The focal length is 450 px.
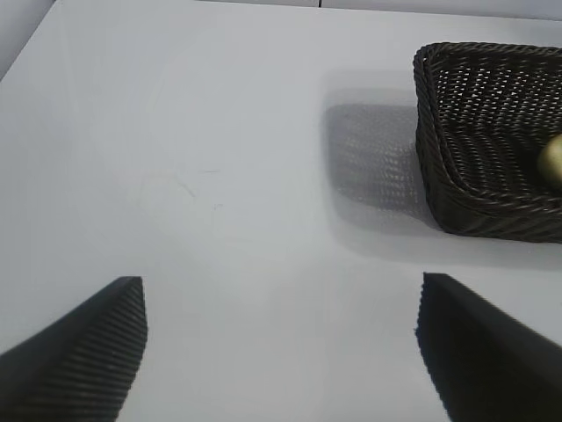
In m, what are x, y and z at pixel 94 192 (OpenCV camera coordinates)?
(-0.184, -0.007, 0.436)

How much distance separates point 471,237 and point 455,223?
3.7 cm

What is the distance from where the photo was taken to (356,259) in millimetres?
407

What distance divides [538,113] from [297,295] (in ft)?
1.11

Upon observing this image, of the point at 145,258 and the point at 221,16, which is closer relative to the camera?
the point at 145,258

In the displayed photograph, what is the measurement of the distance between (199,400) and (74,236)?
18.4 cm

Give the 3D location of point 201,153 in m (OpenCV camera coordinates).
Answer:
(-0.089, -0.049, 0.478)

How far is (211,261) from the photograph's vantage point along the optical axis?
0.40 m

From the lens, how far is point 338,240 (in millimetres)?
419

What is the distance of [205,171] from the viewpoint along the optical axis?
0.46 metres

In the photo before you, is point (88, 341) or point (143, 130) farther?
point (143, 130)

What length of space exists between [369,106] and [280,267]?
0.25 m

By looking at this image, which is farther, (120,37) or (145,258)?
(120,37)

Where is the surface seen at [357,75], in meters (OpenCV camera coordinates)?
(0.091, -0.158, 0.578)

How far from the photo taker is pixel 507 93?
0.48 metres

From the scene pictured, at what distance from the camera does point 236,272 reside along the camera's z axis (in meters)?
0.39

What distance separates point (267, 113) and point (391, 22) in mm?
271

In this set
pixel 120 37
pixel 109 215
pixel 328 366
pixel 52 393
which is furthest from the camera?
pixel 120 37

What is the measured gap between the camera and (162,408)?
320 millimetres

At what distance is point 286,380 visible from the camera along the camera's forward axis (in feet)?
1.11

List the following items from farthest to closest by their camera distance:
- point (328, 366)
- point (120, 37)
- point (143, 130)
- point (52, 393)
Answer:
point (120, 37), point (143, 130), point (328, 366), point (52, 393)

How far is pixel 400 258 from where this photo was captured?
41.0 cm

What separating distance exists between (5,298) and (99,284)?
2.76 inches
